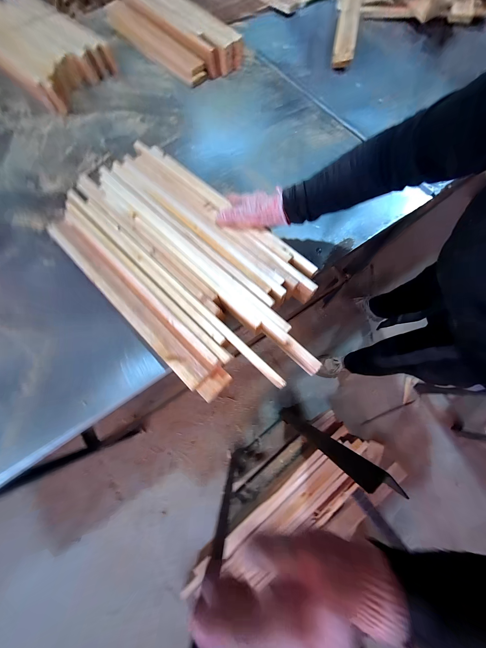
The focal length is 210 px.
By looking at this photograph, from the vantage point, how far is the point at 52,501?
0.853 m

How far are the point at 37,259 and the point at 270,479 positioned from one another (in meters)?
0.799

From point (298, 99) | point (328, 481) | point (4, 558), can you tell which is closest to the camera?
point (328, 481)

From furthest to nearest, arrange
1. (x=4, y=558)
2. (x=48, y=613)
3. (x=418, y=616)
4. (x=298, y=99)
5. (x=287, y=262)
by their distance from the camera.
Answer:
(x=4, y=558) > (x=48, y=613) > (x=298, y=99) > (x=287, y=262) > (x=418, y=616)

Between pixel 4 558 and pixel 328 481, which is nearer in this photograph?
pixel 328 481

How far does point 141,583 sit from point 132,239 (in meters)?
1.284

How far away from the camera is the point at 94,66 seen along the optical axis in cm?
63.2

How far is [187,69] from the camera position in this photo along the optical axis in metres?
0.656

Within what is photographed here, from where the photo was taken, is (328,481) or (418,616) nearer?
(418,616)

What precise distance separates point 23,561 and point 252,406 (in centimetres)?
141.8

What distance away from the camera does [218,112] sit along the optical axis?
0.606 metres

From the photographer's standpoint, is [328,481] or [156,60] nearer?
[328,481]

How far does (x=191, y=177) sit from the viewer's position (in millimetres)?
472

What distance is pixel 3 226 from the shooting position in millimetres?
512

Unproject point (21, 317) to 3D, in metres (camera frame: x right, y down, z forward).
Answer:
(-0.469, -0.013, 0.443)

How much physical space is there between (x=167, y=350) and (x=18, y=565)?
5.512 ft

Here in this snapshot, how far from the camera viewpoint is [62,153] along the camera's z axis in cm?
58.3

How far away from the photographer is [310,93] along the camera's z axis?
2.027 ft

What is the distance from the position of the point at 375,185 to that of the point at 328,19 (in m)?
0.927

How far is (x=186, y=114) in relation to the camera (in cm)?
62.5

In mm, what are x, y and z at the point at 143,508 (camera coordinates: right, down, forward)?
(-442, 822, 934)

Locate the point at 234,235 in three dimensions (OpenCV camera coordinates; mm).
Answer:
(-16, -179, 421)

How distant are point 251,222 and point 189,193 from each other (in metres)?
0.164
